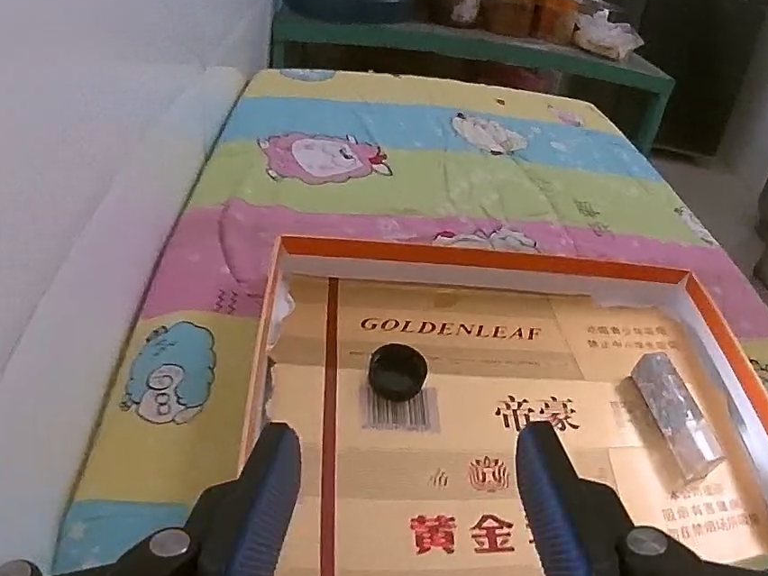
* **the black bottle cap @ (396, 368) depth estimate (millimeters):** 284
* **the black bottle cap @ (396, 368) measured width (millimeters):** 30
* **camera range to the shallow orange-rimmed box (millimeters):** 233
